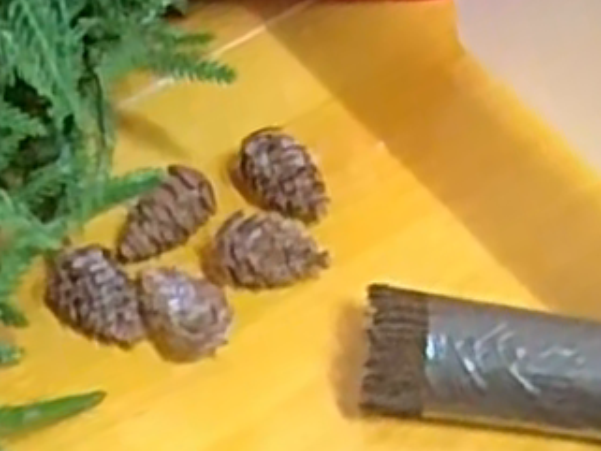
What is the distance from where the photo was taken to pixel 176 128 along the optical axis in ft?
1.461

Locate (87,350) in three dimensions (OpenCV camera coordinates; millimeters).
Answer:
(-68, 40, 402)

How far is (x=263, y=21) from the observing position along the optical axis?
486 mm

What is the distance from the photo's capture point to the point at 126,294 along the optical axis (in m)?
0.395

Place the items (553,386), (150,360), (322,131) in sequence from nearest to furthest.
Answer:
1. (553,386)
2. (150,360)
3. (322,131)

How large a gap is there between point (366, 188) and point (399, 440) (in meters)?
0.090

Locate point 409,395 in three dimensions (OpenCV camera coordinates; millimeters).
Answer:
(32, 50, 368)

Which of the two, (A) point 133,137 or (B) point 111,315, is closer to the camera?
(B) point 111,315

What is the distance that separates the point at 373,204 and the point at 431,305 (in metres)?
0.059

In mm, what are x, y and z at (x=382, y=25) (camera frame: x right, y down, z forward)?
(31, -76, 478)

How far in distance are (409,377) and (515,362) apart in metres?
0.031

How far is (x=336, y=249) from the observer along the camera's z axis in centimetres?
41.2

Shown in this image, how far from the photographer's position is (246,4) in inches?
19.01

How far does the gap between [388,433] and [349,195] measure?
85mm

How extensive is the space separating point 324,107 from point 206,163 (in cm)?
4.8

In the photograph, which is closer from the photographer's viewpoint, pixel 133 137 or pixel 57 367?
pixel 57 367

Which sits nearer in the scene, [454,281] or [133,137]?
[454,281]

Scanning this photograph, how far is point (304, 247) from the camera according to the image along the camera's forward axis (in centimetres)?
40.1

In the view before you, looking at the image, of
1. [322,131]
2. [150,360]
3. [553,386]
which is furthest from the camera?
[322,131]

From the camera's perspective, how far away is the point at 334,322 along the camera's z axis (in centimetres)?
40.1

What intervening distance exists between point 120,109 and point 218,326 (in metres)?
0.107

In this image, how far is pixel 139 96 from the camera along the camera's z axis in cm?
45.4

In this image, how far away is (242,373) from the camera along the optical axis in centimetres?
39.7
